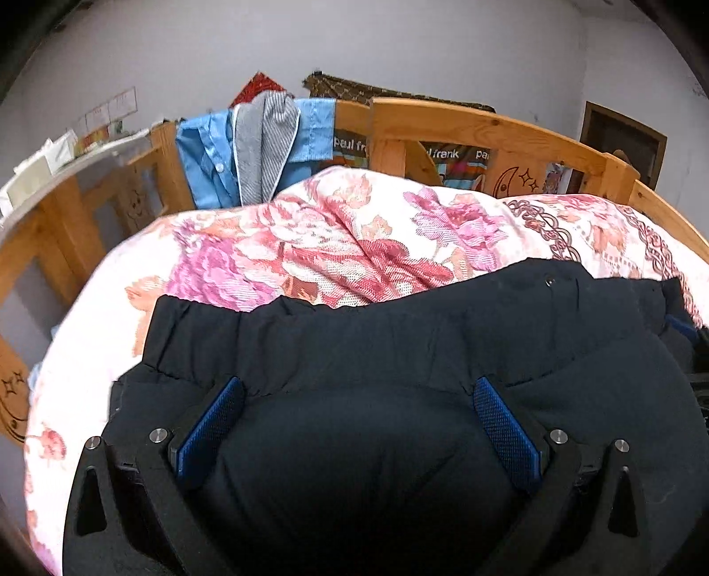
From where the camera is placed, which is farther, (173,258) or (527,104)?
(527,104)

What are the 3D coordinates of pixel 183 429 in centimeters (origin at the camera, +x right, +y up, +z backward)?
(-5.5, -4.2, -6.4)

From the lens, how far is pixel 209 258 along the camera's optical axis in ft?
0.677

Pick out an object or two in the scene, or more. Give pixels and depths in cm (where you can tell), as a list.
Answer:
- snap button (550, 280)
- blue shirt (208, 160): 52.2 cm
- dark navy padded jacket (377, 354): 12.6 cm

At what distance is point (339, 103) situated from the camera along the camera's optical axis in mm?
534

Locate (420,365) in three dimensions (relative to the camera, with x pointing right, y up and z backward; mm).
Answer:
(30, -34, -122)

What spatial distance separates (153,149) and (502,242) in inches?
30.11

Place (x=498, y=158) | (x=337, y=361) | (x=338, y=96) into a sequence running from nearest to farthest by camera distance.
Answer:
1. (x=337, y=361)
2. (x=498, y=158)
3. (x=338, y=96)

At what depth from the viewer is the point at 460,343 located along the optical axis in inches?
5.07

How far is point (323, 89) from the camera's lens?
4.218ft

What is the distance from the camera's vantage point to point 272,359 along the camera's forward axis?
0.406ft

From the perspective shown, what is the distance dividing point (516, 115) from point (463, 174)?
0.745 meters

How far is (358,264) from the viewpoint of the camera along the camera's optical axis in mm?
193

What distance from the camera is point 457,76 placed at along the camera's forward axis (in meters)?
1.300

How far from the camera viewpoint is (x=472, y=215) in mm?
225

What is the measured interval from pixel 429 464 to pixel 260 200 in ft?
2.080

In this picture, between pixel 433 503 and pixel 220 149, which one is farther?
pixel 220 149

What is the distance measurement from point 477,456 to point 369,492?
40mm
